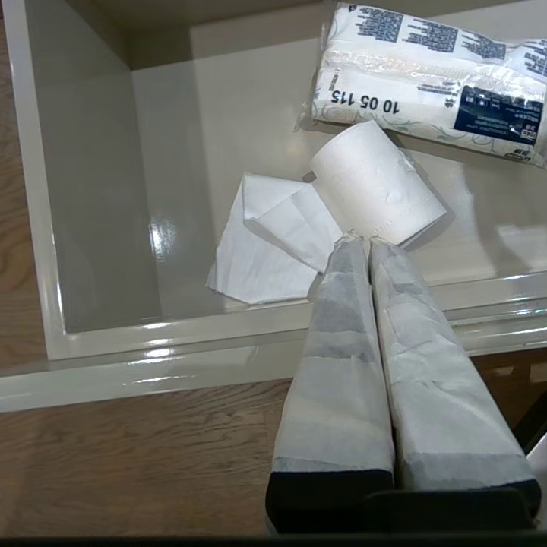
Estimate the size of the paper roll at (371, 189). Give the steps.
True size ≈ 10.1 cm
Edge pixels: (333, 138), (408, 239)
Apparent size = sqrt((408 - 333)^2 + (239 - 138)^2) = 126 px
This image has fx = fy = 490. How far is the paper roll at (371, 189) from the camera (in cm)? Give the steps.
Depth = focal length * true size / apparent size = 490 * 10.1 / 126 = 39.3 cm
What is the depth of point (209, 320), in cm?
29.9
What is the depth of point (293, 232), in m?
0.422
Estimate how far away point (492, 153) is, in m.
0.414
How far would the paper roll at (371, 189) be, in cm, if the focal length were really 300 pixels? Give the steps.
Depth = focal length * true size / apparent size = 300 * 10.1 / 126 = 24.0 cm
